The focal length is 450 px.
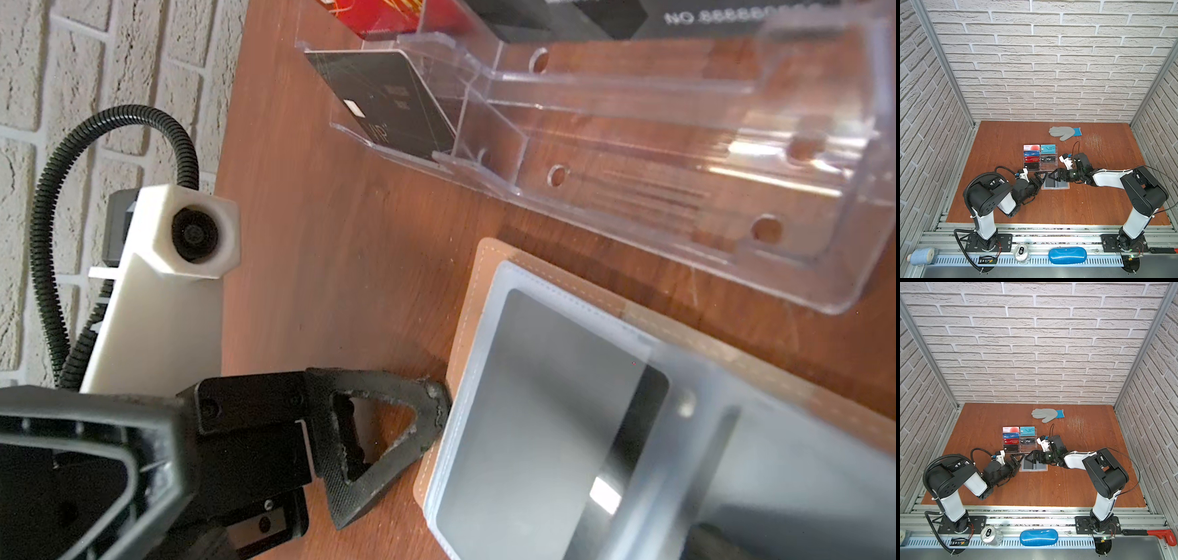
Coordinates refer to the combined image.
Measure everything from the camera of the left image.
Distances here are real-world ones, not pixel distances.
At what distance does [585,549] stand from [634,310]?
0.060 metres

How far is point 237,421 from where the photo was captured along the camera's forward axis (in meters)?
0.181

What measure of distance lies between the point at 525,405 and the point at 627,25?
0.096 m

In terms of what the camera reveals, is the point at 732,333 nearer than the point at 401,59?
Yes

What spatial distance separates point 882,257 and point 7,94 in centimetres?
67.2

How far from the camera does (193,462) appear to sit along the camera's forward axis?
0.298 feet

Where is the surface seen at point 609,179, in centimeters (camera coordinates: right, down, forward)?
(4.7, -2.7, 13.2)

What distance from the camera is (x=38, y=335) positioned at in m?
0.550

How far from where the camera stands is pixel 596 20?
10.4 centimetres

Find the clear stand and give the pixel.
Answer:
(712,131)

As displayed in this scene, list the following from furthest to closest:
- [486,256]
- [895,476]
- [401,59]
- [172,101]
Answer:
[172,101], [486,256], [401,59], [895,476]

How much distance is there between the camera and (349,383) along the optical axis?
7.73 inches

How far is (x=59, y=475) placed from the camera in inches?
4.70

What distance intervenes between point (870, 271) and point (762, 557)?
0.188ft

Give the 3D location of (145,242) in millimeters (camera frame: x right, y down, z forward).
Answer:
(-112, -13, 171)

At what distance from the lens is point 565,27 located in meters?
0.112

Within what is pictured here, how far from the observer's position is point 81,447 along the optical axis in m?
0.098

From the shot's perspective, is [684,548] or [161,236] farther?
[161,236]
